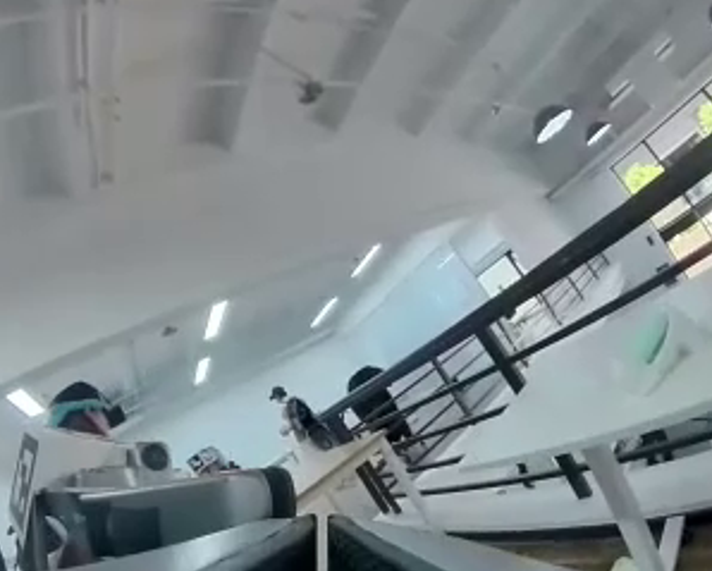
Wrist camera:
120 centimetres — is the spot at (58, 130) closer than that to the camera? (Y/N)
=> N
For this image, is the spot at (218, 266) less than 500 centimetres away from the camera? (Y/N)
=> Y
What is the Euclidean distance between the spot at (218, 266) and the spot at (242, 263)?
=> 25 centimetres
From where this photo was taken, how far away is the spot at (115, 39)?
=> 199 centimetres
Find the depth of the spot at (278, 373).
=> 800 centimetres
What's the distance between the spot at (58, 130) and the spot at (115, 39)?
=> 86 centimetres
